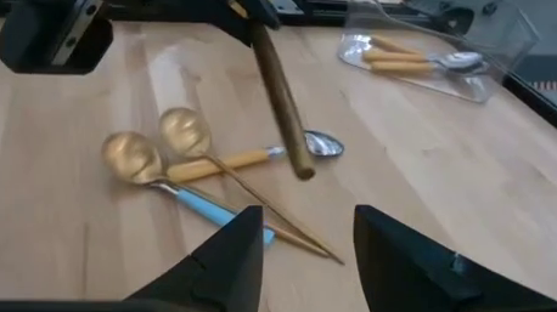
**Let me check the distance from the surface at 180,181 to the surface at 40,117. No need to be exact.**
Approx. 16 cm

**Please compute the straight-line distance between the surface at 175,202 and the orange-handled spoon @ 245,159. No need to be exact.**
Approx. 8 cm

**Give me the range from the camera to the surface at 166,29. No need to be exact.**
Approx. 55 cm

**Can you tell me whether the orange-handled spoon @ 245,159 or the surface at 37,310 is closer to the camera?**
The surface at 37,310

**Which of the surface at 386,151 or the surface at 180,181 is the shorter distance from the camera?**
The surface at 180,181

